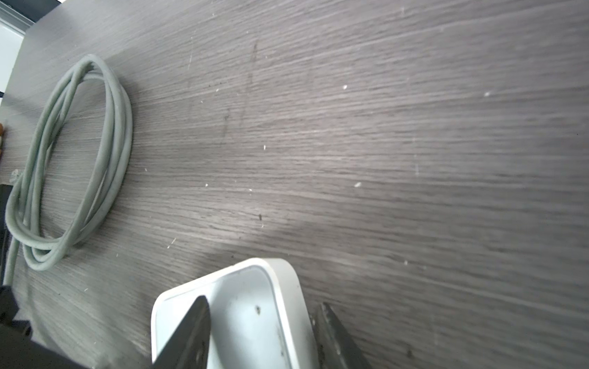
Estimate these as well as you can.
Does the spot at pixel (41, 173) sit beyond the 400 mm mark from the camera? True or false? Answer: false
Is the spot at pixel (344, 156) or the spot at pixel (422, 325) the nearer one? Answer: spot at pixel (422, 325)
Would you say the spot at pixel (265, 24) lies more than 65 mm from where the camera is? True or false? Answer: true
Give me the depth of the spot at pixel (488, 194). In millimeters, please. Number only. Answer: 89
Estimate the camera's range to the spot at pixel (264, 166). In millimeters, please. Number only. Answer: 127
